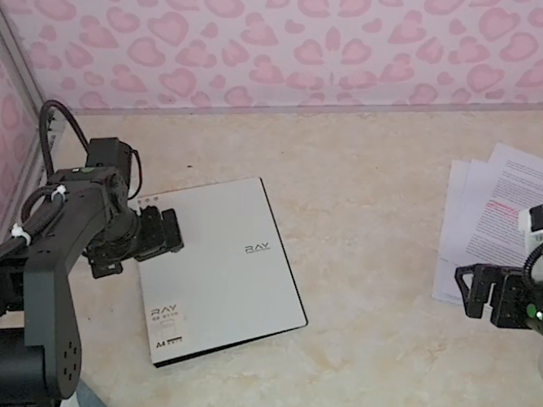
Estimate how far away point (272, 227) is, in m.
1.050
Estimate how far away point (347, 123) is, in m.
1.213
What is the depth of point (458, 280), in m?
0.771
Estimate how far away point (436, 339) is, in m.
0.928
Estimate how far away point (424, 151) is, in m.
1.168
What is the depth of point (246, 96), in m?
1.239
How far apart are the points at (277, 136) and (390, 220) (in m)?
0.283
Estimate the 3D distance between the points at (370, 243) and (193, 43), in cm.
49.2
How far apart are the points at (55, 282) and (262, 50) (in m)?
0.725
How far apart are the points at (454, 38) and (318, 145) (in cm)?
32.6
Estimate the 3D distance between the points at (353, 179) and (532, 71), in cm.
42.8
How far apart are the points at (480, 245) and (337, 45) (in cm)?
44.7
